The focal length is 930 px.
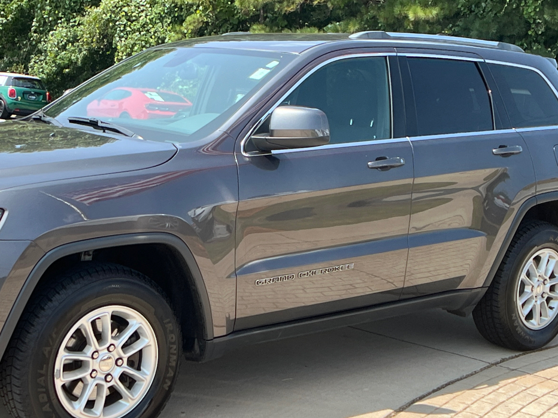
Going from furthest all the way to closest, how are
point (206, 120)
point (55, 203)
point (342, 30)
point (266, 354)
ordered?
point (342, 30)
point (266, 354)
point (206, 120)
point (55, 203)

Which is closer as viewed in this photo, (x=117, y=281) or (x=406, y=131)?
(x=117, y=281)

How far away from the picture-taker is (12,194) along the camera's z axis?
12.0 ft

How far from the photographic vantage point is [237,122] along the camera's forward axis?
175 inches

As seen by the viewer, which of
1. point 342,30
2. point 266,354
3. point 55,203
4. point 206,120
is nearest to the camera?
point 55,203

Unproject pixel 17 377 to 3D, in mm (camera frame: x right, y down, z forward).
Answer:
(-1058, 685, 3719)

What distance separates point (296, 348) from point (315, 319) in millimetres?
1017

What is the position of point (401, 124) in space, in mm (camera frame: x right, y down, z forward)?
(663, -460, 5149)

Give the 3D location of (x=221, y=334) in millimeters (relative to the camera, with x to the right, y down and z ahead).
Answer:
(-271, 594, 4408)

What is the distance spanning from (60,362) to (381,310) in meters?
1.95

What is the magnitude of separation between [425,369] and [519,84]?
6.18 ft

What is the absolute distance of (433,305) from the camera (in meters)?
5.41

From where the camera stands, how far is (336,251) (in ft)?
15.6

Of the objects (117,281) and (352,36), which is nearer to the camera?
(117,281)

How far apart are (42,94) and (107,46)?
299 cm

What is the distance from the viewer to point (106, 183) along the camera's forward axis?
3.91 m

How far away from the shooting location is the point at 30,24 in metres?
33.4

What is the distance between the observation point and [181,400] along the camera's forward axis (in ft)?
15.6

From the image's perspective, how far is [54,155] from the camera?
4033mm

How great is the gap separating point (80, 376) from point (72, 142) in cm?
111

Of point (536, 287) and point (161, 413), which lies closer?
point (161, 413)

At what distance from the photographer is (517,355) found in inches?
235

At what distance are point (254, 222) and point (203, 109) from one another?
684 millimetres
